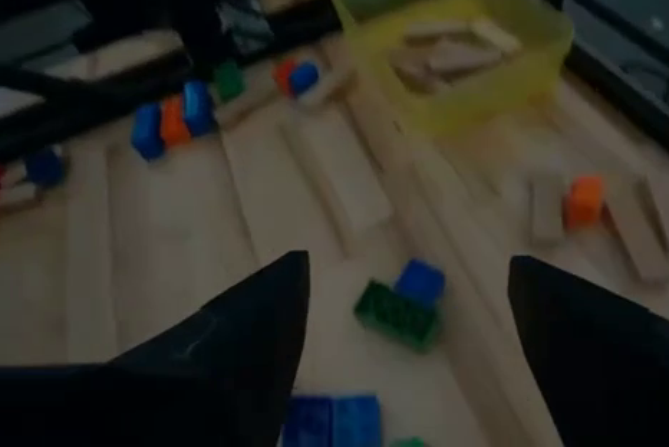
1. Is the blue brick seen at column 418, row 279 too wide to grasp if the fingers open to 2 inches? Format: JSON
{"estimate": false}
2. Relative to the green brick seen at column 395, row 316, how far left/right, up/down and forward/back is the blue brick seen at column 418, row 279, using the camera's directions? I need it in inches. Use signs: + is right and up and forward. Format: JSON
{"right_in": 0.8, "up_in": 1.0, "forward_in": 0.6}
